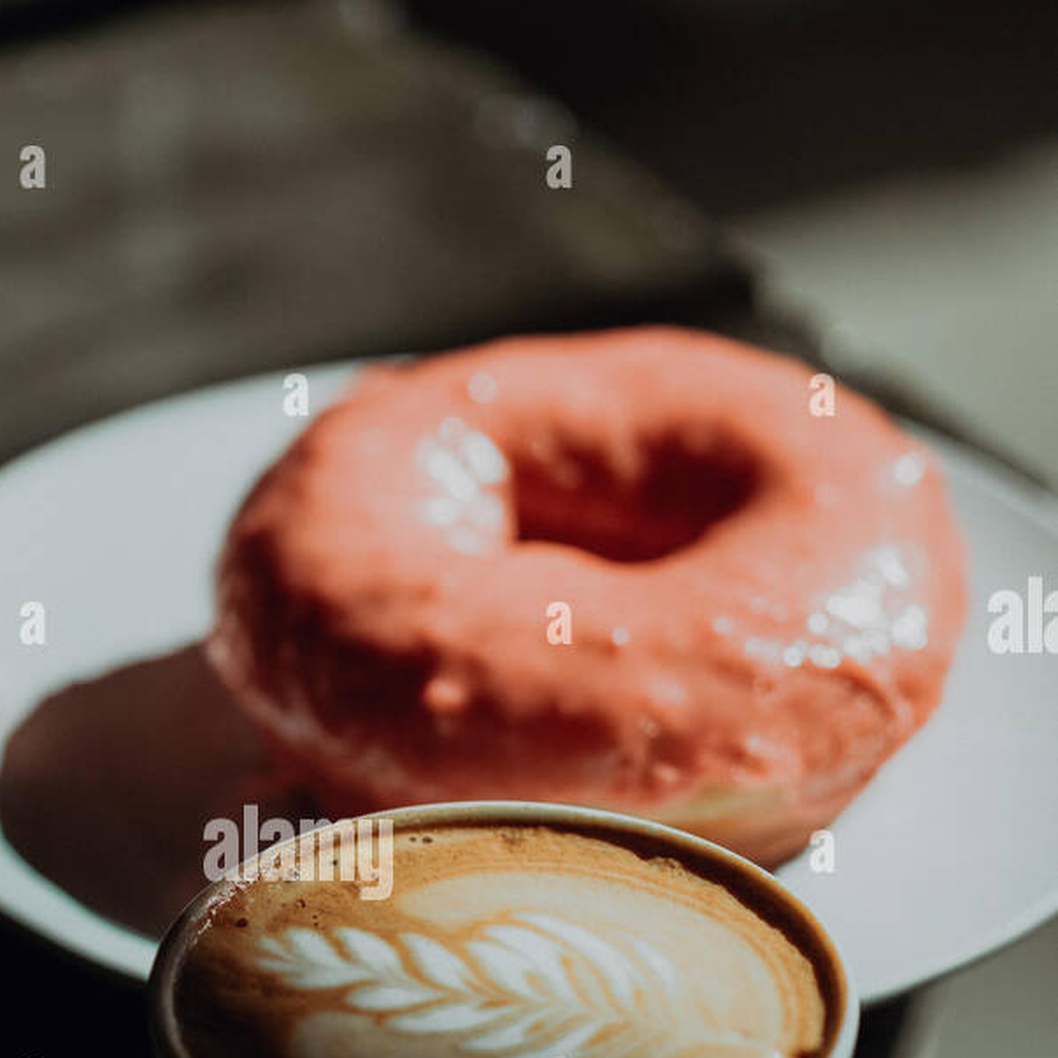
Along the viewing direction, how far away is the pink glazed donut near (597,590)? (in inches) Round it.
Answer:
about 20 in
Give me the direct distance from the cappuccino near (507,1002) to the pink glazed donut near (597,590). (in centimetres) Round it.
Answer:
about 9 cm
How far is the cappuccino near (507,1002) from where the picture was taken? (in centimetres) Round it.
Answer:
about 43 cm
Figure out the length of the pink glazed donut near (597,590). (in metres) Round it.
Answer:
about 0.11 m
